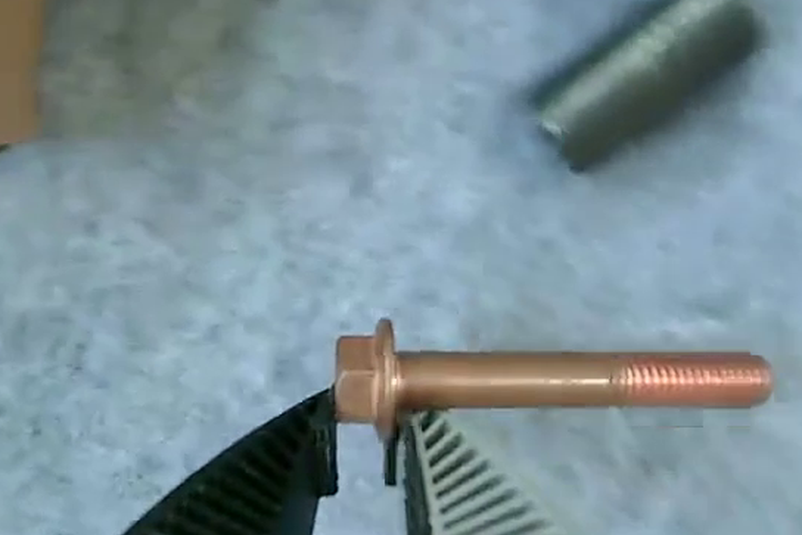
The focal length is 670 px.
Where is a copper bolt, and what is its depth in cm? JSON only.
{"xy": [550, 382], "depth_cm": 11.0}
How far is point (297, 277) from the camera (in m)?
0.133
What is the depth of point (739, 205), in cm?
11.6
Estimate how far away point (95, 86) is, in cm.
12.3
